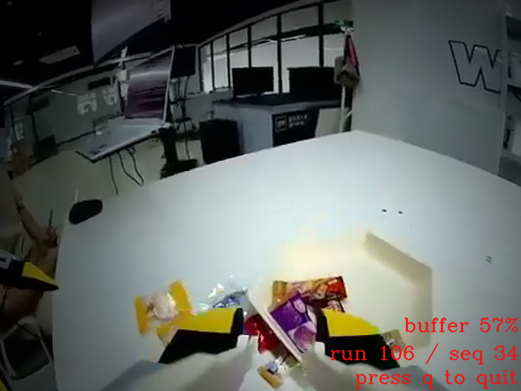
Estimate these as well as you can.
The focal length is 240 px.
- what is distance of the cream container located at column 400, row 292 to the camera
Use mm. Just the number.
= 245
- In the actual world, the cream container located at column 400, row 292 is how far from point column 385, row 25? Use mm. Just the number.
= 2603
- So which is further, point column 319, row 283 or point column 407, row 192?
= point column 407, row 192
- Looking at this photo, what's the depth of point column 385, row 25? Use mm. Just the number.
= 1731
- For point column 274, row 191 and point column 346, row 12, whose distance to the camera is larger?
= point column 346, row 12
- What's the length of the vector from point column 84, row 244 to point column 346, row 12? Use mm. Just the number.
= 3721
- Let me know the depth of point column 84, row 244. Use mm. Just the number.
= 376
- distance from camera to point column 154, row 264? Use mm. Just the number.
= 332
